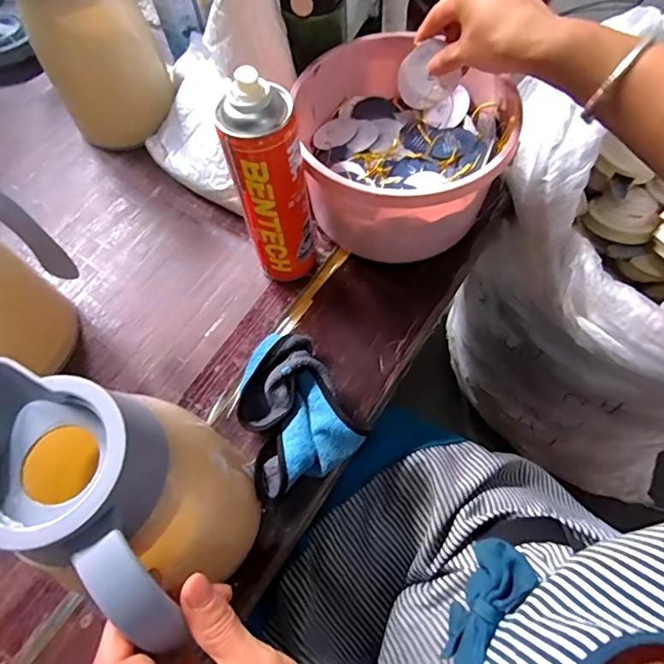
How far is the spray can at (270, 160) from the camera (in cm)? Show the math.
Edge pixels: (245, 64), (281, 281)
Real span ≈ 20.4 cm
Span in pixels = √((281 − 245)² + (281 − 64)²) = 220 px
Focal length ≈ 500 px
Distance = focal length × real span ÷ span in pixels = 500 × 20.4 ÷ 220 = 46.4 cm
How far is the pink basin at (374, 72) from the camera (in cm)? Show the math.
Edge pixels: (295, 112), (522, 112)
Real span ≈ 24.5 cm
Span in pixels = 522 − 295 = 227 px
Distance = focal length × real span ÷ span in pixels = 500 × 24.5 ÷ 227 = 54.0 cm
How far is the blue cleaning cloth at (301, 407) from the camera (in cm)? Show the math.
Edge pixels: (256, 348), (330, 473)
Real span ≈ 13.8 cm
Span in pixels = √((330 − 256)² + (473 − 348)²) = 145 px
Distance = focal length × real span ÷ span in pixels = 500 × 13.8 ÷ 145 = 47.6 cm
